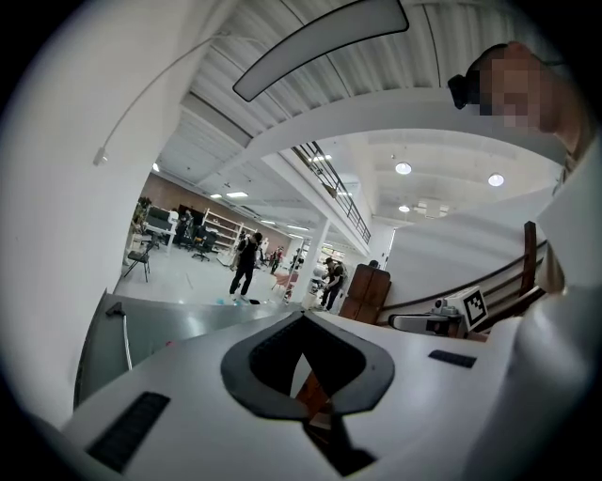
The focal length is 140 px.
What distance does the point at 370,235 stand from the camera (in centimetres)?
765.3

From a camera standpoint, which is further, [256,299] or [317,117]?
[256,299]

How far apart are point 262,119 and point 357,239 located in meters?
5.363

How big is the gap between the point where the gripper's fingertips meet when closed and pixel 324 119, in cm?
155.1

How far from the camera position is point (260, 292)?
161.30 inches

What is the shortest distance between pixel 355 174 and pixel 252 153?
469.9 centimetres

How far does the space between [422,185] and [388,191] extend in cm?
177.6

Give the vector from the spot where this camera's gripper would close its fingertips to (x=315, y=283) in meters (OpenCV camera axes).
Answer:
(0.488, 1.270, 4.293)

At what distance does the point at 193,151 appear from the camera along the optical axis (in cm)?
256.9

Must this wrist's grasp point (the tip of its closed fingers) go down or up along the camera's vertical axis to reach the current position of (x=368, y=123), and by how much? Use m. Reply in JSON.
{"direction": "up", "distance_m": 1.007}

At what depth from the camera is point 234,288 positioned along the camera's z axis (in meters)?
3.176

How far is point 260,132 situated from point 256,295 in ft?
12.343

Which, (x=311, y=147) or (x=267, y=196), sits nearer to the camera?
(x=311, y=147)

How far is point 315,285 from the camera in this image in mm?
4345

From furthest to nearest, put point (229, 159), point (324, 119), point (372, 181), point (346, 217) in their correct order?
point (372, 181) → point (346, 217) → point (229, 159) → point (324, 119)

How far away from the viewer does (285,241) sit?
21.752ft

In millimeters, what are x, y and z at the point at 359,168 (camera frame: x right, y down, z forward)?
(2348, -2889, 4979)

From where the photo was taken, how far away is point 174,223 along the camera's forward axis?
3.510 m

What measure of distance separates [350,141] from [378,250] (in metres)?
5.716

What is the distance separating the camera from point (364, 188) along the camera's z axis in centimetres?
583.9

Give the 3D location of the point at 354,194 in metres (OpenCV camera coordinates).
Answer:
(2.288, -1.991, 5.626)

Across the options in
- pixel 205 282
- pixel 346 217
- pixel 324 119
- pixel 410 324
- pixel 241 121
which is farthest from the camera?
pixel 346 217

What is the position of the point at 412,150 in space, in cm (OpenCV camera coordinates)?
(383.9, -312.3, 359.6)

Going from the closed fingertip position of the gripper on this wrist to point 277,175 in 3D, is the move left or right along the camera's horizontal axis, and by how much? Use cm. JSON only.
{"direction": "left", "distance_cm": 39.1}

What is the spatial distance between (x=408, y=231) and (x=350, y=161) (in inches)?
159.34

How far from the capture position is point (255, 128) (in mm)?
1611

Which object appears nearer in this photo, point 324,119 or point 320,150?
point 324,119
